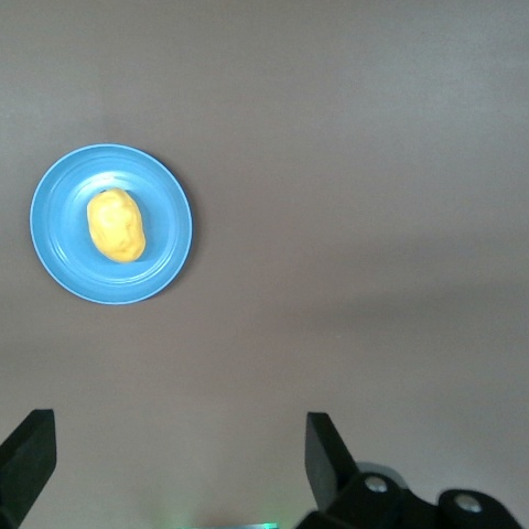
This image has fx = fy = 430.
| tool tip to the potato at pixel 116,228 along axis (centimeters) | 34.4 |
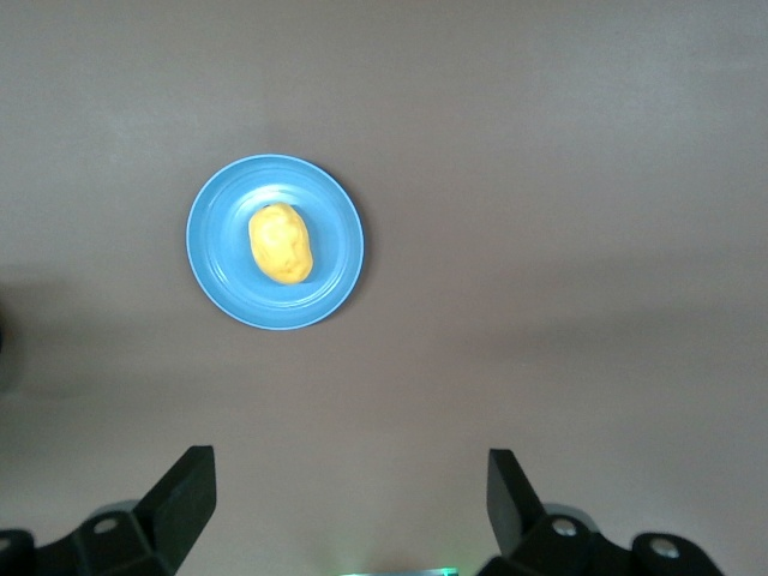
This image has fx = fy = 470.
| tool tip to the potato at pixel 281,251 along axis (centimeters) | 34.3 |
